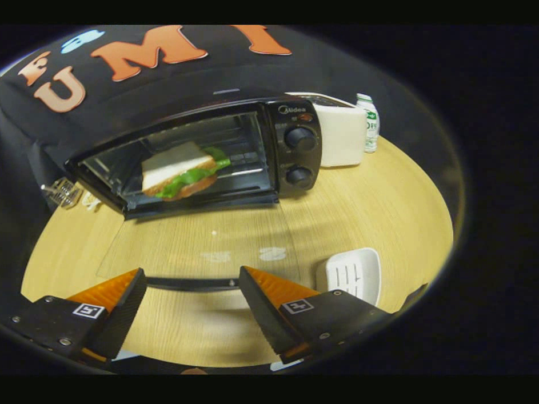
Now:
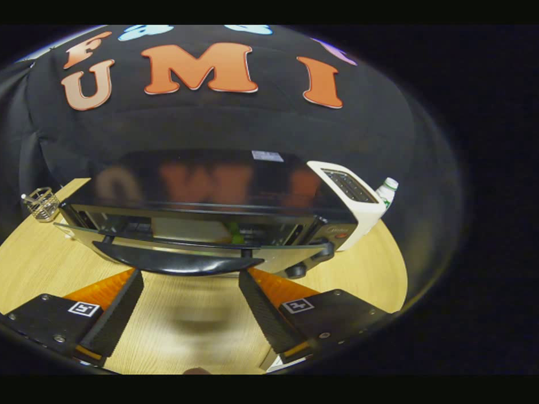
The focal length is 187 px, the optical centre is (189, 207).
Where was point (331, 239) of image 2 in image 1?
[298, 122]
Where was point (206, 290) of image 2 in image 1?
[210, 212]
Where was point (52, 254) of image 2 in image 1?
[79, 226]
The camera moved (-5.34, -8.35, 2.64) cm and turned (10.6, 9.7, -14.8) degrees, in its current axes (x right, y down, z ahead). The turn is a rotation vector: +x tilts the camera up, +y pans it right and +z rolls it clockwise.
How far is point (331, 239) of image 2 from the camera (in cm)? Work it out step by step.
In image 1: (298, 122)
Lens distortion: too large to triangulate
Depth by eye: about 16.3 cm
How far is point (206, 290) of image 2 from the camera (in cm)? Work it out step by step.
In image 1: (210, 212)
Lens distortion: too large to triangulate
Depth by eye: about 27.2 cm
